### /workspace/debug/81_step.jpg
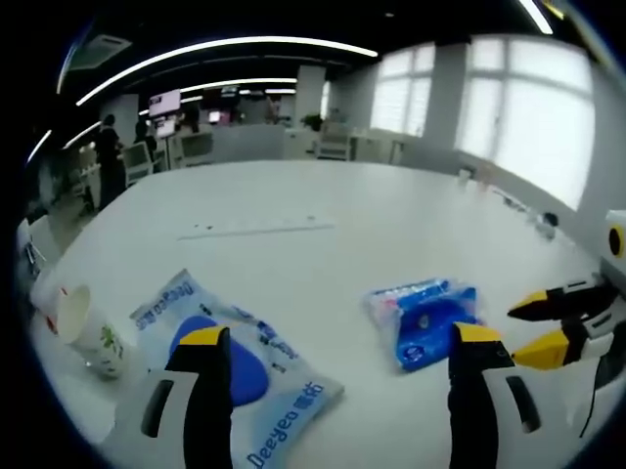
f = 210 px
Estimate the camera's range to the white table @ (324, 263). 296 millimeters.
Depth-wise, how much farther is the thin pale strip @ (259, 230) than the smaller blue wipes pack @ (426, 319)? 146 millimeters behind.
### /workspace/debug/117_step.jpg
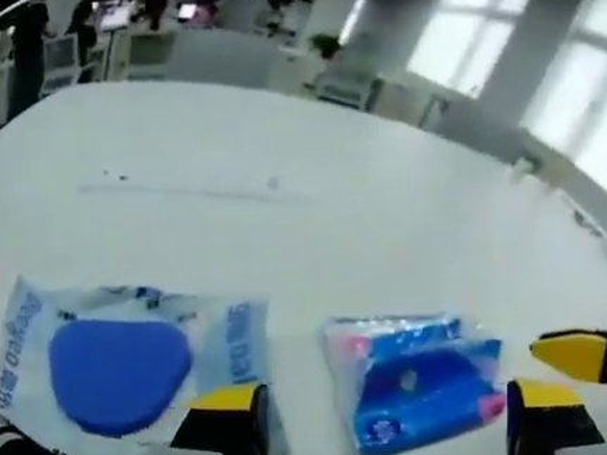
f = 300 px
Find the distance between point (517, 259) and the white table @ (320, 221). About 325 millimeters apart.
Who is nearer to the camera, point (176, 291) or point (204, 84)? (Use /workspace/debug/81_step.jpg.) The nearer one is point (176, 291).
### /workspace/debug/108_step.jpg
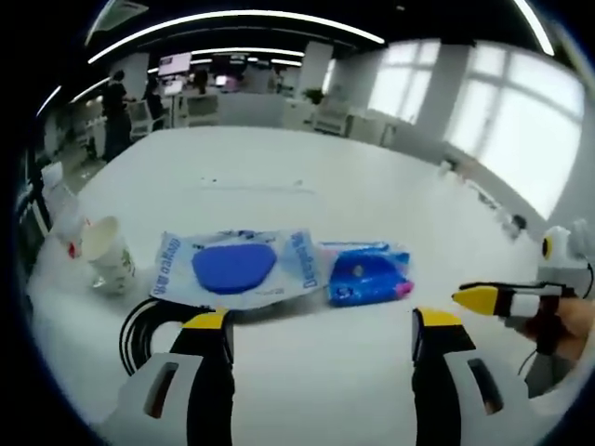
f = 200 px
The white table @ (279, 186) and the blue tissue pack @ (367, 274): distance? Around 275 millimeters.
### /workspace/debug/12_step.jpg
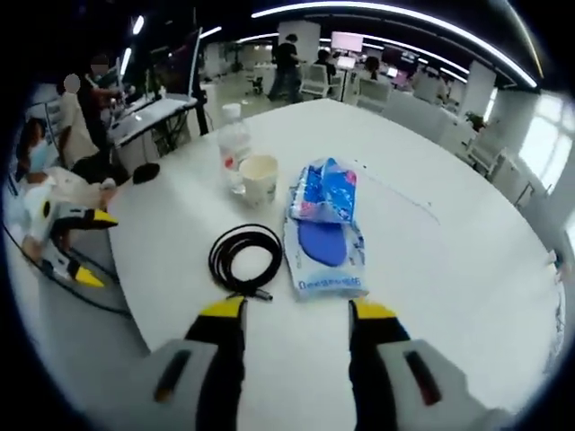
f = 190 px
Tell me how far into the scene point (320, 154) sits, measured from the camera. That's 489 millimeters.
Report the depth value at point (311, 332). Its depth is about 213 millimeters.
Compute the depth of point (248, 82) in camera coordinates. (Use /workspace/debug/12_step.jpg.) Approximately 3803 millimeters.
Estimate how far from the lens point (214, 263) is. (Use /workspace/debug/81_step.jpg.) Maybe 263 millimeters.
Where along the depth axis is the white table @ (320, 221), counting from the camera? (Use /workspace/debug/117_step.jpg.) 339 millimeters or so.
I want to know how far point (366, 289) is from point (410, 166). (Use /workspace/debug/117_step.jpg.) That's roughly 403 millimeters.
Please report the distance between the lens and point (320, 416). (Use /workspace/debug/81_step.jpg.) About 124 millimeters from the camera.
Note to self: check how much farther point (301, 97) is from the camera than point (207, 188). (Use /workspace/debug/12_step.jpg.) It's 2605 millimeters farther away.
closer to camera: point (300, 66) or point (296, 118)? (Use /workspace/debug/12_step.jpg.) Point (296, 118) is closest.
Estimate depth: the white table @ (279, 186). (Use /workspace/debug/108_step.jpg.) 429 millimeters.
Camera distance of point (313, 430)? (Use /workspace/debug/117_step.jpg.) Around 153 millimeters.
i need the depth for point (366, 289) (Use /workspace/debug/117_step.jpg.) It's 265 millimeters away.
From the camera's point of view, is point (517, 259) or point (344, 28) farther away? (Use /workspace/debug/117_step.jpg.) Point (344, 28) is further away.
